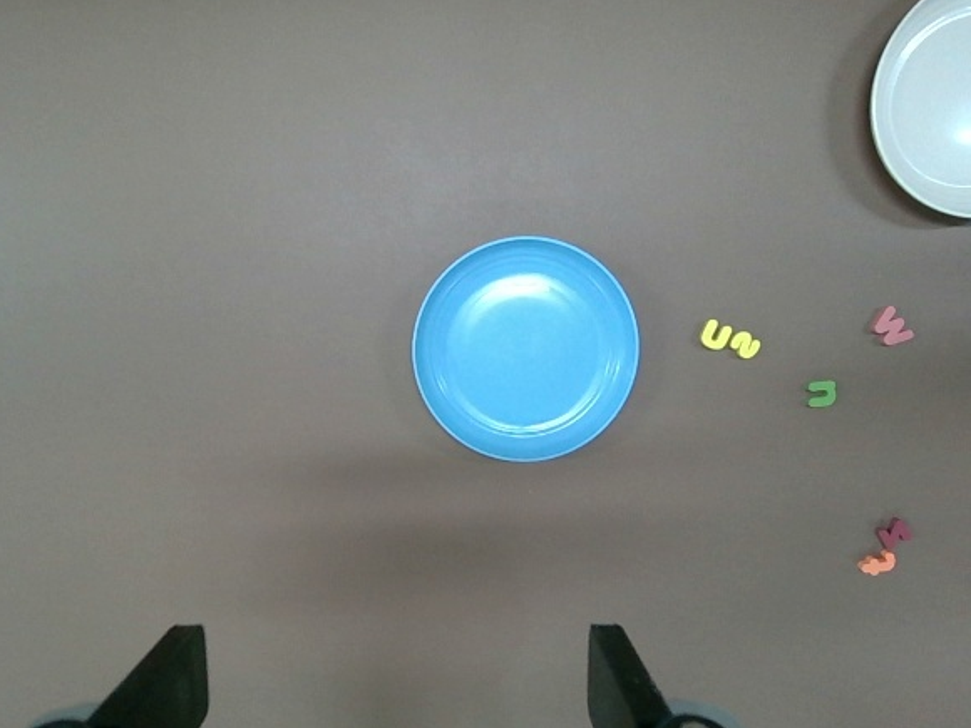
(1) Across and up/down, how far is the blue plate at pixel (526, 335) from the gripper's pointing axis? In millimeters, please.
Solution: 86 millimeters to the right; 77 millimeters up.
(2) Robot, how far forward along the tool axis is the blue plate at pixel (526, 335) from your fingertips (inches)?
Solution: 17 inches.
